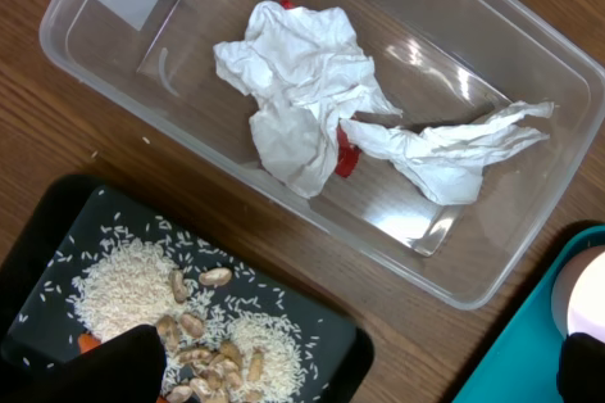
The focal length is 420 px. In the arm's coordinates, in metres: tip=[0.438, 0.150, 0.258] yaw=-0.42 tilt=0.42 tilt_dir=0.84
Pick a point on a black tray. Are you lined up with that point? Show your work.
Black tray: pixel (37, 347)
Going straight down, the gripper lands at: (321, 226)
Error right in the picture ≈ -0.226 m
Error up in the picture ≈ -0.099 m
Picture right, in the arm's axes = (cos(yaw), sin(yaw)) = (cos(-0.42), sin(-0.42)) = (0.913, -0.408)
Picture up, in the arm's axes = (-sin(yaw), cos(yaw)) = (0.408, 0.913)
Move = error right × picture right + error up × picture up = -0.226 × (0.913, -0.408) + (-0.099) × (0.408, 0.913) = (-0.247, 0.002) m
Goal = tip + move = (0.438, 0.150) + (-0.247, 0.002) = (0.191, 0.152) m
Distance to move = √((-0.247)² + 0.002²) = 0.247 m
Lined up (within 0.02 m)? 0.247 ≥ 0.02, so no
